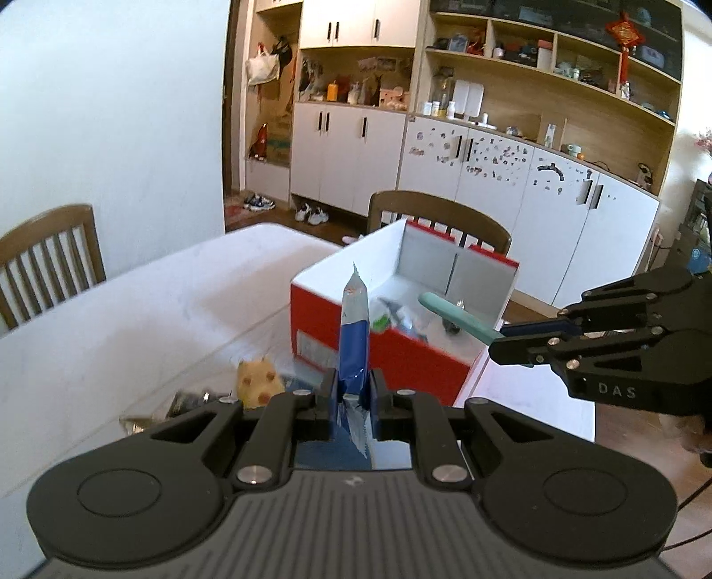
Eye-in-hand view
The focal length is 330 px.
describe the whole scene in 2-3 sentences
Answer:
A white table in a home-like room holds a red and white open box with assorted items inside, plus a few small loose things including a yellowish one. A black gripper in the foreground has a blue and whitish item between its fingers, and another black gripper on the right holds a pale green stick-like object. Wooden chairs stand around the table, with white cabinets and cluttered wooden shelves behind.
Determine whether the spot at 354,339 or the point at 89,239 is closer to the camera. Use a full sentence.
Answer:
When the spot at 354,339 and the point at 89,239 are compared by distance to the camera, the closer is the spot at 354,339.
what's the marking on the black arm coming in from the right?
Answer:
white capital letters, looks like DAS
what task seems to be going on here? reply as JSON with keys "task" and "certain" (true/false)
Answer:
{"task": "moving small items between the table and an open box", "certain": false}
